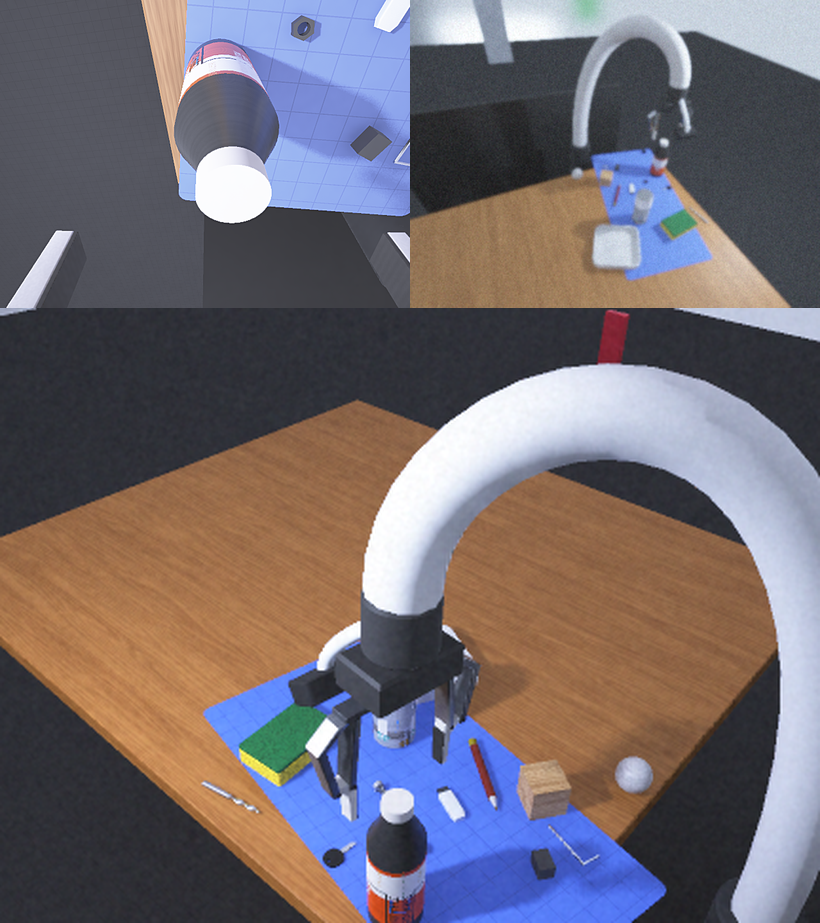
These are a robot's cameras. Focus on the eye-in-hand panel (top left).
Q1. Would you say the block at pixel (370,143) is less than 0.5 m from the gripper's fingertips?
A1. yep

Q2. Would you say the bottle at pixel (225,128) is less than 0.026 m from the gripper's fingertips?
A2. nope

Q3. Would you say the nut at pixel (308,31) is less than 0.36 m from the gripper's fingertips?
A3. yep

